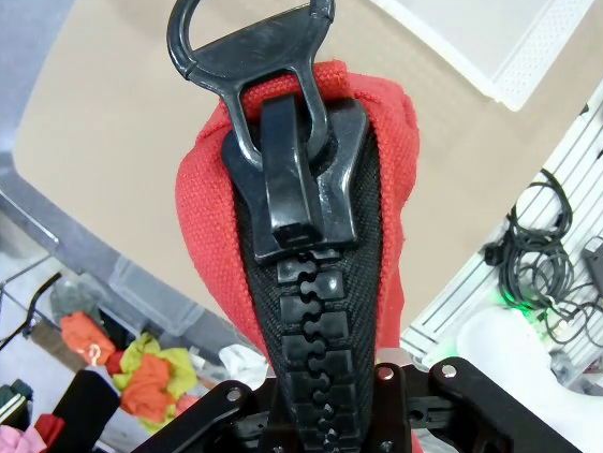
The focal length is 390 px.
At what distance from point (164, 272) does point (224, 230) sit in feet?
1.448

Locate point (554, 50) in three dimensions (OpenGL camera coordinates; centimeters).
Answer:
(25.3, 17.6, -30.5)

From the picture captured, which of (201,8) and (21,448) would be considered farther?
(21,448)

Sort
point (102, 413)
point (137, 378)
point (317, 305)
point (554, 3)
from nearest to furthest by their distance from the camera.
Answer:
1. point (317, 305)
2. point (554, 3)
3. point (102, 413)
4. point (137, 378)

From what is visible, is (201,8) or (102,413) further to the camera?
(102,413)

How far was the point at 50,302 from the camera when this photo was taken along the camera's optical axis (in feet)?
4.766

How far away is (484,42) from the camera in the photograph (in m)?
0.372

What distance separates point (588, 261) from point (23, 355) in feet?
8.269

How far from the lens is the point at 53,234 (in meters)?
1.484

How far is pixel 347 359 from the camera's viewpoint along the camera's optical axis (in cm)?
7.4

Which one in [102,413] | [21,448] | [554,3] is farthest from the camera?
[102,413]

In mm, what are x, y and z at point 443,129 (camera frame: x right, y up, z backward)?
(161, 110, -414)

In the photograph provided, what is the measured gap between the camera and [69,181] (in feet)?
1.475

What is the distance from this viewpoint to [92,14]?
0.373 meters

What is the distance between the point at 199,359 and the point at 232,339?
0.166 m

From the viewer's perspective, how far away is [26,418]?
0.971m

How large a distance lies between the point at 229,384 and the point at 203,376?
5.110 feet

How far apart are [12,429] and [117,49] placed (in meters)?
1.156

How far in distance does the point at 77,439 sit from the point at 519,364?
52.36 inches

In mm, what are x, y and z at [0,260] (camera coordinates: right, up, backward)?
(-1507, -173, -1535)

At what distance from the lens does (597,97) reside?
1.662ft

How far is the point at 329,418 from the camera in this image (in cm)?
7.7

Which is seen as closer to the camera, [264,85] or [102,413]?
[264,85]
